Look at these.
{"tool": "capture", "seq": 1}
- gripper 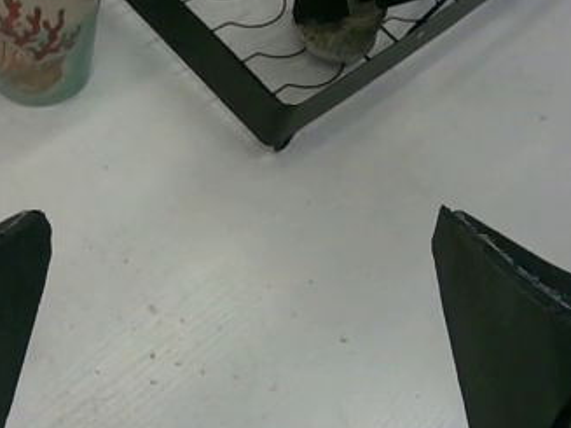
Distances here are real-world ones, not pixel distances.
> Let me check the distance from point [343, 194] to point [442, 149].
Approximately 10.0 centimetres.
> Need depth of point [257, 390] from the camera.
Approximately 42.6 centimetres.
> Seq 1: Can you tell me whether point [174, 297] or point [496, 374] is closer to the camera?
Point [496, 374].
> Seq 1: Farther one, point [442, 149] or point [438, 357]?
Point [442, 149].
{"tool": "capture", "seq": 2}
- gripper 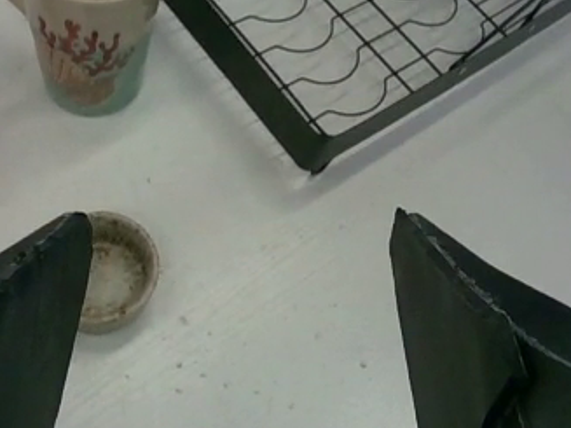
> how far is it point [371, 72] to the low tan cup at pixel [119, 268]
Approximately 25.9 centimetres.
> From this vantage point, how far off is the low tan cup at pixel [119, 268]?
Approximately 45.5 centimetres.
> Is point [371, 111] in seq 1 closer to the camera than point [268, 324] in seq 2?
No.
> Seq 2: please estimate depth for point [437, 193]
Approximately 54.3 centimetres.
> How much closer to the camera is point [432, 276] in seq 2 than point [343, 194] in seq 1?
38.4 centimetres.
